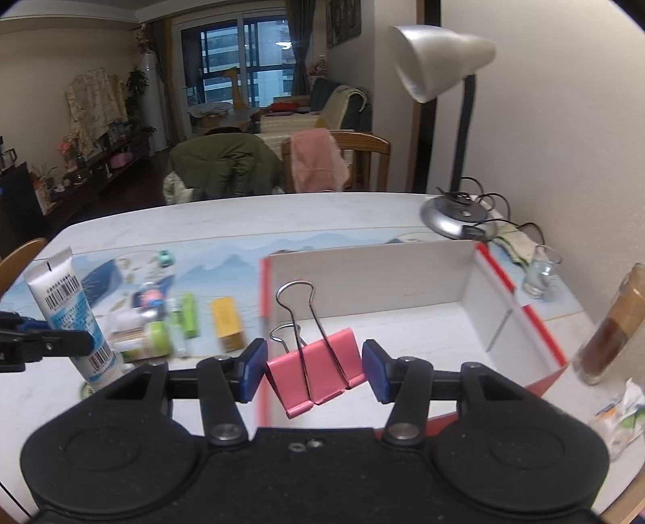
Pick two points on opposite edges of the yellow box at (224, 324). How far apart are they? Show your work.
Physical size ~ 3.4 cm
Endpoints: (214, 327), (240, 321)
Apparent size = sqrt((240 - 214)**2 + (327 - 321)**2) = 27 px
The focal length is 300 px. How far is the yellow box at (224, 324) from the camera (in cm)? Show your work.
Depth = focal length * physical size / apparent size = 300 * 3.4 / 27 = 37.8 cm
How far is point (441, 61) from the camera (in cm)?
32.1
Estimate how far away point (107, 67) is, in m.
2.562
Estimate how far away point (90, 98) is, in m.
2.387
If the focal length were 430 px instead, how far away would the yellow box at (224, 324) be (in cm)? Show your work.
Depth = focal length * physical size / apparent size = 430 * 3.4 / 27 = 54.1 cm
